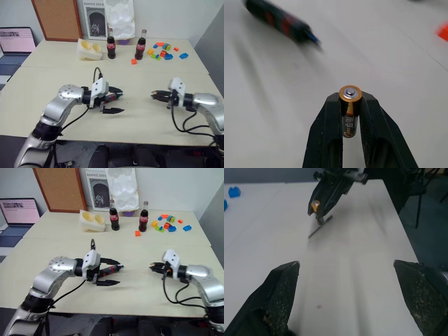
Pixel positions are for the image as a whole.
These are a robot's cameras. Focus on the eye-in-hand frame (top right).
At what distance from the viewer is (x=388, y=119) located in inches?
2.70

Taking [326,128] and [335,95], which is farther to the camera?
[335,95]

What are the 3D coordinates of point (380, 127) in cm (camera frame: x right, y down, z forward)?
(2.1, 2.0, 6.4)

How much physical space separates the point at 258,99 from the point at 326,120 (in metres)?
0.149

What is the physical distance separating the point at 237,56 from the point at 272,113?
12.3 centimetres

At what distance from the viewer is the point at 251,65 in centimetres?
21.2

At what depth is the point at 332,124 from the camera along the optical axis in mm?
66

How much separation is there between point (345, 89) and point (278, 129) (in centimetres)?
11.1

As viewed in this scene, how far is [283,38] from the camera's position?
0.823 ft

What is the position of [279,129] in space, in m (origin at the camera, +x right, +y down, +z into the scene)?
(-0.064, 0.054, 0.161)

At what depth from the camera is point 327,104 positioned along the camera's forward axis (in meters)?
0.079

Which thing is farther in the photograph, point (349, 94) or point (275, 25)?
point (275, 25)

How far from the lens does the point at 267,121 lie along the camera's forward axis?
0.544ft

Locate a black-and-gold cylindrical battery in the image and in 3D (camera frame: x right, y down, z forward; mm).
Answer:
[349,110], at (10, 17, 89)

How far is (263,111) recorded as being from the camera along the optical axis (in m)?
0.173

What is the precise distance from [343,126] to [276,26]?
0.221 metres

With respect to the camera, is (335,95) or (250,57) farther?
(250,57)

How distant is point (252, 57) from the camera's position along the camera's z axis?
0.726 feet
